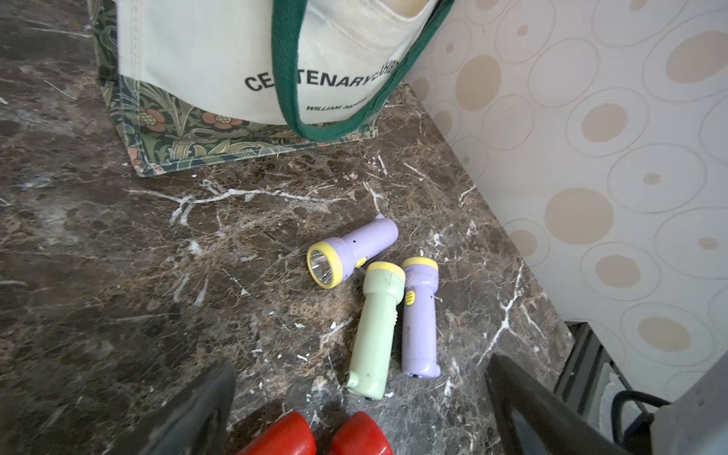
Quick one: is the pale green flashlight located at column 367, row 367 under 2 cm wide? Format: JSON
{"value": false}
Could you estimate how far the pale green flashlight located at column 367, row 367 is from the camera, in cm? Format: JSON
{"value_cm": 22.8}
What's the z-distance of the red flashlight located at column 360, row 438 from the camera, in cm? Format: JSON
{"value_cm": 19.4}
